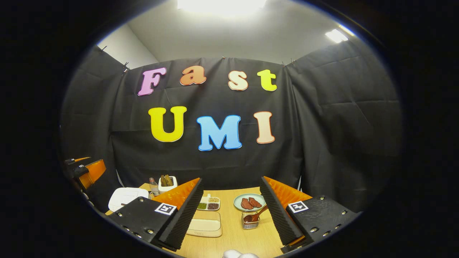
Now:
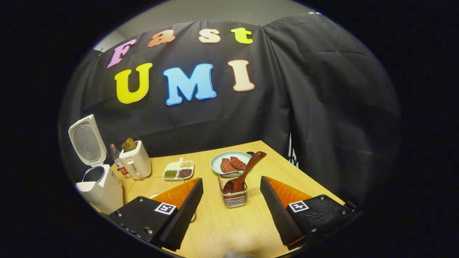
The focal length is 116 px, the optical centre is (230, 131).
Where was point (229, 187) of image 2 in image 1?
[247, 218]
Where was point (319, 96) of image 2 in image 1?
[328, 147]
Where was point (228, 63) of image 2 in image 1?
[254, 115]
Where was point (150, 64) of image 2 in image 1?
[185, 108]
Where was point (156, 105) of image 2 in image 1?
[189, 148]
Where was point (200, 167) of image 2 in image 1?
[225, 203]
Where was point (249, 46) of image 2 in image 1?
[273, 94]
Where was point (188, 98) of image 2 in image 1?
[218, 147]
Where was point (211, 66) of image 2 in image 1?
[239, 118]
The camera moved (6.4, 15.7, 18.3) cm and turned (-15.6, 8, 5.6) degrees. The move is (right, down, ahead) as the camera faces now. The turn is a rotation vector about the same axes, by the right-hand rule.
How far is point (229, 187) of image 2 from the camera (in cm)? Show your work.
In image 1: (247, 218)
Lens distortion: too large to triangulate
Depth ~ 29.3 cm
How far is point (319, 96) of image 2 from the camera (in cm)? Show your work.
In image 1: (328, 147)
Lens distortion: too large to triangulate
Depth ~ 60.6 cm
